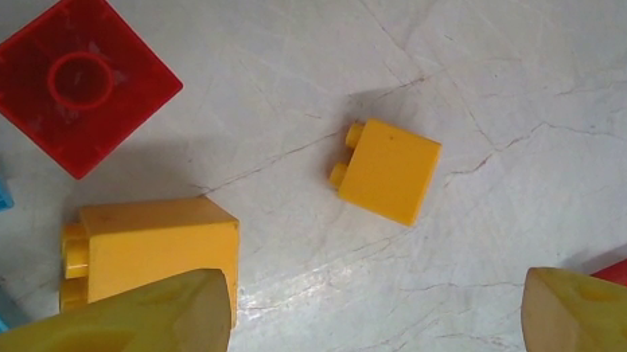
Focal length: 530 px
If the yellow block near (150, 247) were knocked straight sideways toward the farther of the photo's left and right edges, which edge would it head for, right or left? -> Right.
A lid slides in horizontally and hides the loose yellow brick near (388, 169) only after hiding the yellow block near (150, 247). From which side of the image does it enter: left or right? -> Left.
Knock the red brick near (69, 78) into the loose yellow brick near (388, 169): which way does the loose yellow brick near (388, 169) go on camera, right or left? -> Right.
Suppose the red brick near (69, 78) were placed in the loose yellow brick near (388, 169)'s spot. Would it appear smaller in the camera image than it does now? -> Yes.
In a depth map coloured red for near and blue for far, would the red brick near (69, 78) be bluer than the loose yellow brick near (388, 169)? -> No.
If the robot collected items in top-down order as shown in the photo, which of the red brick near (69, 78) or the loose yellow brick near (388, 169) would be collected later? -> The loose yellow brick.
